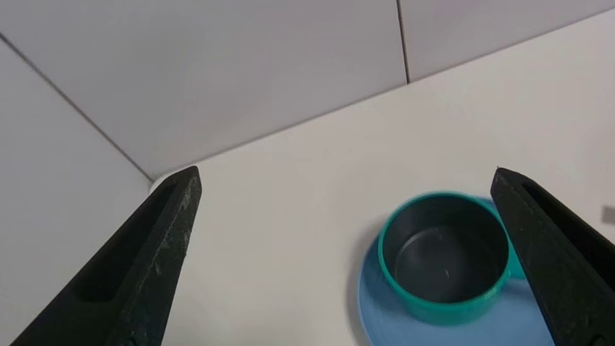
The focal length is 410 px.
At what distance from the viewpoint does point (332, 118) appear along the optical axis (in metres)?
0.588

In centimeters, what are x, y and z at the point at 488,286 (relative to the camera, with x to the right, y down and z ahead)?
(17.1, 10.7, 37.7)

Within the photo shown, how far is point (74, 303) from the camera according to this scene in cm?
7.3

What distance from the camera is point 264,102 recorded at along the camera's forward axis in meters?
0.556

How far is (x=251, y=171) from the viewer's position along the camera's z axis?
0.573 meters

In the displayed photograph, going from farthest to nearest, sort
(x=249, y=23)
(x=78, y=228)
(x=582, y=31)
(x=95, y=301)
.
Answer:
(x=582, y=31)
(x=249, y=23)
(x=78, y=228)
(x=95, y=301)

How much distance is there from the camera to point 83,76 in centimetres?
47.3

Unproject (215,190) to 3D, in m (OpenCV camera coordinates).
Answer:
(-0.128, 0.025, 0.572)

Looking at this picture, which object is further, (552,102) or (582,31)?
(582,31)

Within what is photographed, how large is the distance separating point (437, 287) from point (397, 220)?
75mm

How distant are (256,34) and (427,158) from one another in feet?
0.823

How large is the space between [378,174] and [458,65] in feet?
0.686

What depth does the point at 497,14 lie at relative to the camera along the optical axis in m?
0.522

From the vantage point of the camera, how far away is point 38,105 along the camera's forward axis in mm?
440

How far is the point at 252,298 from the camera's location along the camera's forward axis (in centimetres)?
45.4

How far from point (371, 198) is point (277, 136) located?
18.5 centimetres

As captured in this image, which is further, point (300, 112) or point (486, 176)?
point (300, 112)

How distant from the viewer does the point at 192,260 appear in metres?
0.511

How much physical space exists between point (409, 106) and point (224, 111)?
25.1 centimetres

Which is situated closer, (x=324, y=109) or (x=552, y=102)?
(x=552, y=102)

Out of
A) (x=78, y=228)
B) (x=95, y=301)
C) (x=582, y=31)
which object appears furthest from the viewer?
(x=582, y=31)

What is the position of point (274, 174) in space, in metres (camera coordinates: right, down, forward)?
(-0.045, 0.003, 0.557)

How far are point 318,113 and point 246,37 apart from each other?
15.9cm
